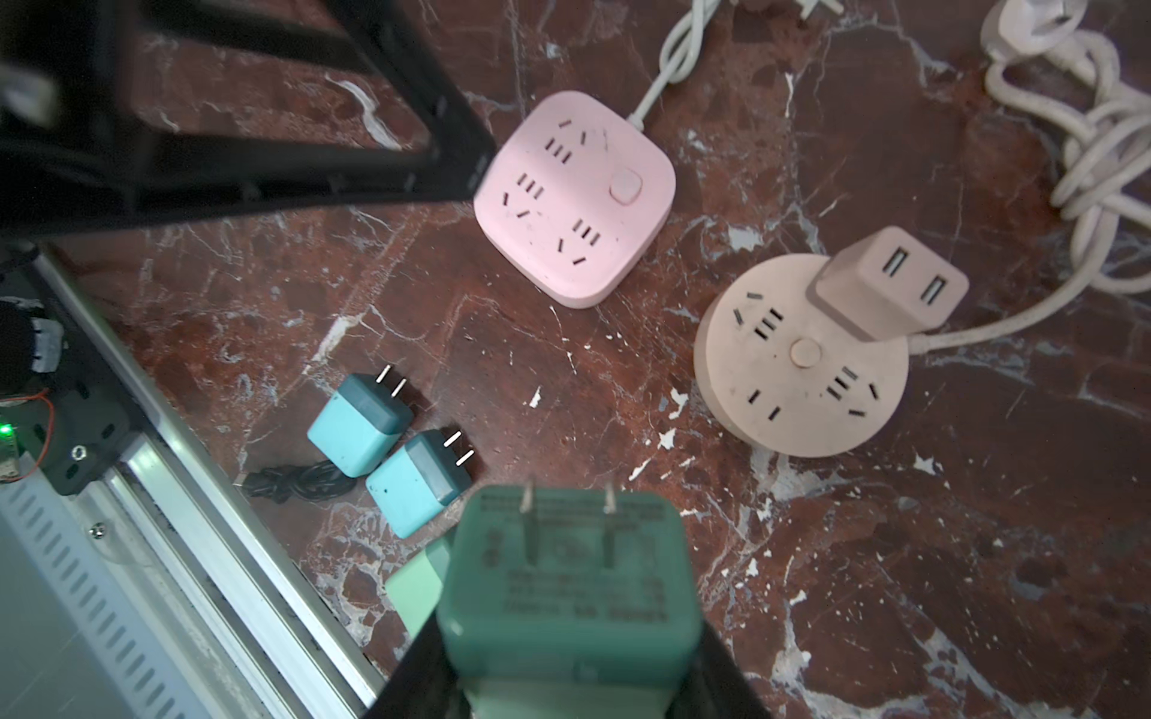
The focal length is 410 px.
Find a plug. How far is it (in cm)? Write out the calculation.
Location: (357, 428)
Edges: (334, 394), (396, 441)
Span in the image = √((396 − 334)² + (441 − 394)²) = 78 px
Actual span ≈ 4.4 cm
Distance from the camera = focal length × actual span ÷ span in the image = 410 × 4.4 ÷ 78 = 23.1 cm
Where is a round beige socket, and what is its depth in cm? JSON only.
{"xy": [801, 387], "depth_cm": 21.1}
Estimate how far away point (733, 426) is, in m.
0.220
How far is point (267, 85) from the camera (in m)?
0.294
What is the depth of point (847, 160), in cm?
24.7
